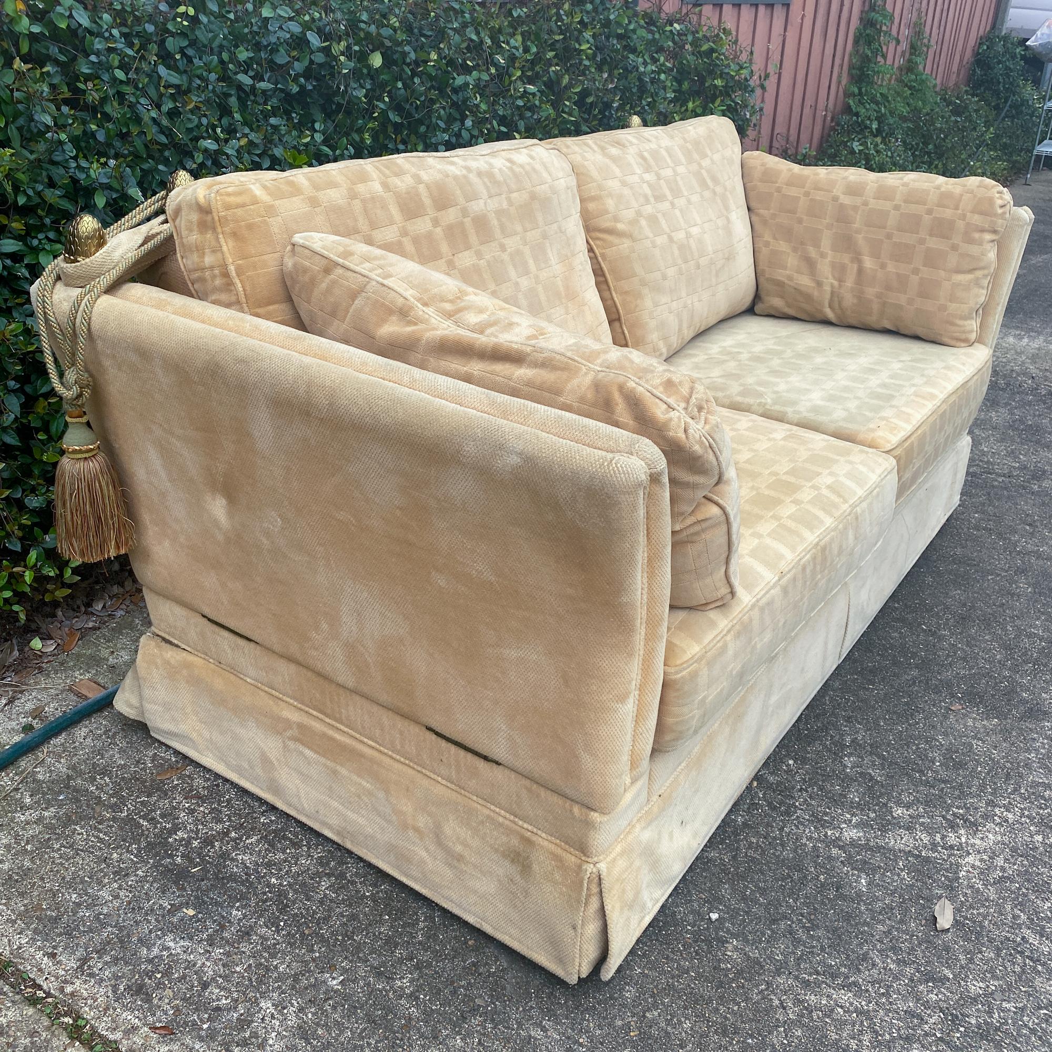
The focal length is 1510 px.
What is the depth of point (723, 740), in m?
2.349
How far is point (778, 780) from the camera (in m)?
2.561
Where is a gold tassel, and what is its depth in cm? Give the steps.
Location: (88, 497)
Opposite edges: (73, 409), (99, 560)
Size in pixels = √((99 - 73)² + (560 - 409)²) = 153 px
Actual size ≈ 23.3 cm
Depth = focal length · actual size / size in pixels = 1510 · 23.3 / 153 = 230.0 cm
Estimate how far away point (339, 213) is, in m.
2.317
